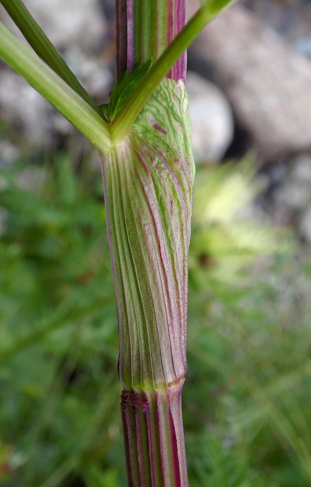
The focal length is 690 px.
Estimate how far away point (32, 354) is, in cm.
52.5
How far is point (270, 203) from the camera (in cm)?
86.5
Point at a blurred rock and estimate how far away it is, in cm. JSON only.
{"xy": [209, 119], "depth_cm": 80.3}
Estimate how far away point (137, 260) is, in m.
0.264
